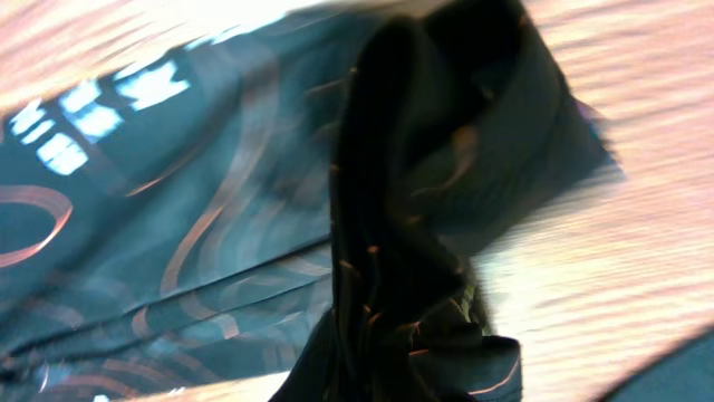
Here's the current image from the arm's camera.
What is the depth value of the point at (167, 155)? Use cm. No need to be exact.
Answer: 15 centimetres
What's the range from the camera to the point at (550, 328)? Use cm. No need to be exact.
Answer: 20 centimetres
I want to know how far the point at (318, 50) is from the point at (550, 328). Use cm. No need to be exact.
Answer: 19 centimetres
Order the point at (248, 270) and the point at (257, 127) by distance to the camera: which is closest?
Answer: the point at (257, 127)
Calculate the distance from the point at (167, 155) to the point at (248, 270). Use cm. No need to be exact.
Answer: 7 centimetres
